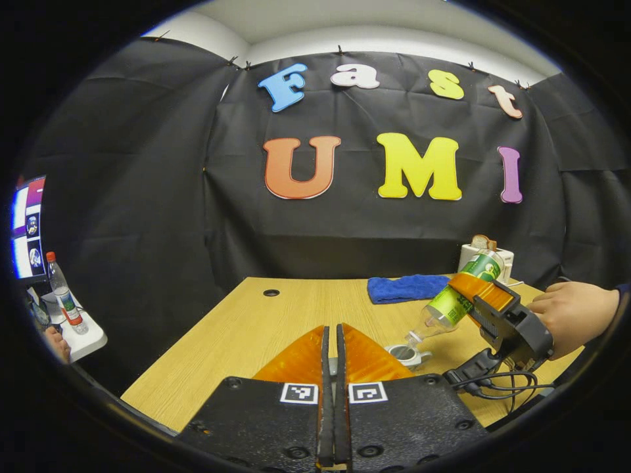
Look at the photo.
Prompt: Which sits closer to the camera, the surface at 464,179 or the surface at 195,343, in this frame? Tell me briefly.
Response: The surface at 195,343, it seems.

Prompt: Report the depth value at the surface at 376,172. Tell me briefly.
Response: 28.5 in, roughly.

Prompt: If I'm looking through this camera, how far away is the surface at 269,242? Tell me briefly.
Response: Estimated at 30.9 in.

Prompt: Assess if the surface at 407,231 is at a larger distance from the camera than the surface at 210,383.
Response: Yes

